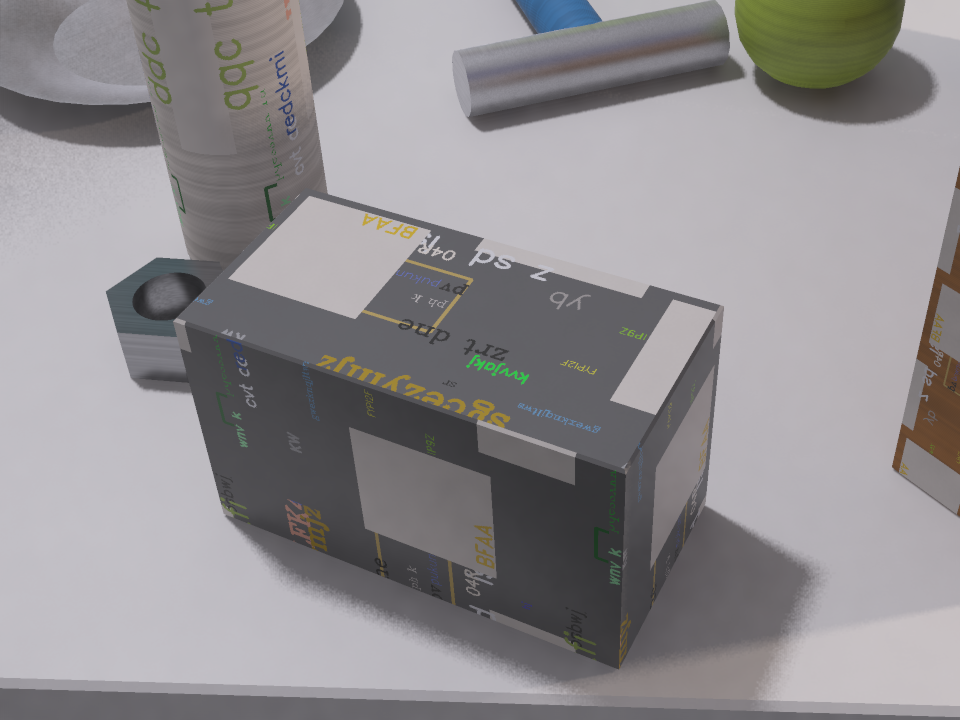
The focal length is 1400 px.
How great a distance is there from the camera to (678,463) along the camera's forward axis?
1.182 feet

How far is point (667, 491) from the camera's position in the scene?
358 millimetres

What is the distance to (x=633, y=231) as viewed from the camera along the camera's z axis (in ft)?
1.66

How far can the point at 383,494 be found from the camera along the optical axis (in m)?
0.37

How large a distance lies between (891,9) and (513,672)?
1.013 feet

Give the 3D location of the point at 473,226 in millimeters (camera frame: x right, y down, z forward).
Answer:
(-2, -49, 511)

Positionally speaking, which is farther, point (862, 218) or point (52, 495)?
point (862, 218)

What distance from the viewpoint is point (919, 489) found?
16.09 inches

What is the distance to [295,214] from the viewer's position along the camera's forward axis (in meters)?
0.39

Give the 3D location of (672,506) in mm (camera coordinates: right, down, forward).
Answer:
(51, 39, 369)

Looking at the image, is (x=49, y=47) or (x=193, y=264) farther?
(x=49, y=47)

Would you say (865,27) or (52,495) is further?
(865,27)

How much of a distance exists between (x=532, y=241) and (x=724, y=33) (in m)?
0.14

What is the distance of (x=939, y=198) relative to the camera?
51.0cm

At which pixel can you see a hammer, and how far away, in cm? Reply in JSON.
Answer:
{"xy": [587, 53], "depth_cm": 55.4}

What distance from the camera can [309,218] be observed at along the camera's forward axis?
0.39 meters

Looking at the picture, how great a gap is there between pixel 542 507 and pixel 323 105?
0.29 m
